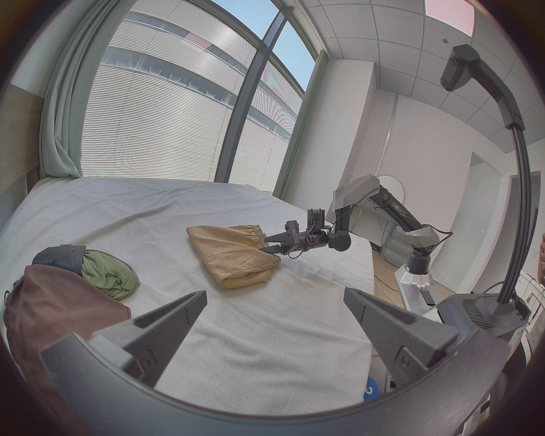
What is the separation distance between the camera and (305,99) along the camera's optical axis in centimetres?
181.8

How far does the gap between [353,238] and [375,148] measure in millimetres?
2124

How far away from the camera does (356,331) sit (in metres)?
0.28

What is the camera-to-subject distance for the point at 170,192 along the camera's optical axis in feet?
2.40

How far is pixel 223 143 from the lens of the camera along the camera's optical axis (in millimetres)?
1422

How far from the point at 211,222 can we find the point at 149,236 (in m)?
0.26

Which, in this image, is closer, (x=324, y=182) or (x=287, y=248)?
(x=287, y=248)

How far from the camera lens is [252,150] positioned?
1.66 metres

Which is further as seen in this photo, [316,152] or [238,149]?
[316,152]

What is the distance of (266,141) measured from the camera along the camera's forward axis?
1765 millimetres

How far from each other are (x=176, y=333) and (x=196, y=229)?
1.408 feet

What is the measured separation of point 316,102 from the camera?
1.88 metres

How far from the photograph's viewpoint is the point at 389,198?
374 millimetres

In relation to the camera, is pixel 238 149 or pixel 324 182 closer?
pixel 238 149

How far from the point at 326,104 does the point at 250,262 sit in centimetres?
249.5

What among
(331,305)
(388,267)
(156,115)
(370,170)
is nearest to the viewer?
(331,305)

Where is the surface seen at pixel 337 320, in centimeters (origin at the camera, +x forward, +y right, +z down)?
(30.6, 16.4, 25.9)

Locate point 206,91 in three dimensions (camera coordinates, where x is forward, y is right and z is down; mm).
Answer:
(984, -583, -1128)

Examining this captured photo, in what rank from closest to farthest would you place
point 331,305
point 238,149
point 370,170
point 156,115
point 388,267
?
point 331,305
point 156,115
point 238,149
point 388,267
point 370,170

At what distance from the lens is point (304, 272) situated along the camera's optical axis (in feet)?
1.53

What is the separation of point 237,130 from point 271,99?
0.69 metres

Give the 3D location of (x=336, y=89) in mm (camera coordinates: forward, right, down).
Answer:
(1688, 987, -1972)

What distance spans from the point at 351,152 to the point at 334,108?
0.73 meters
